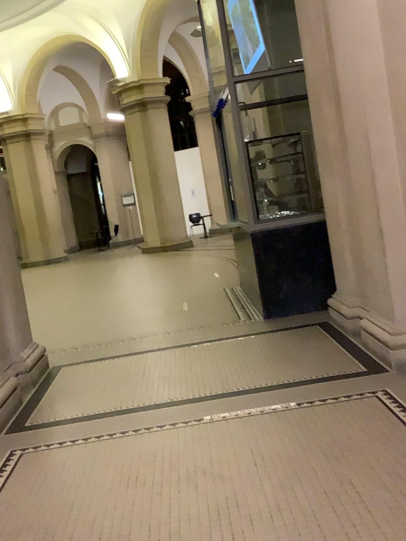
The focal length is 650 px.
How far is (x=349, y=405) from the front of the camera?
3976 mm

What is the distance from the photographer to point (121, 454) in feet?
12.3

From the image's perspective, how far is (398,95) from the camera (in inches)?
170

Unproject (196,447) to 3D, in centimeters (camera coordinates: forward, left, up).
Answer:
(368, 3, -99)

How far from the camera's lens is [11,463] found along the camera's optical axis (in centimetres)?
385

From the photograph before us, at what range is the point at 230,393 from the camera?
4529mm

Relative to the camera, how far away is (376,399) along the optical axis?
13.1 feet

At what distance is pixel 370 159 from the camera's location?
451 centimetres

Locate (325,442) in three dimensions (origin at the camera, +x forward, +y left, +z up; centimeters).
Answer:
(351, -64, -90)

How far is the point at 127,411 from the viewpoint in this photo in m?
4.46

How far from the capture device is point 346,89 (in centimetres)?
464

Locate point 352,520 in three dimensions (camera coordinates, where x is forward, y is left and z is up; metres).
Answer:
(2.70, -0.60, -1.01)
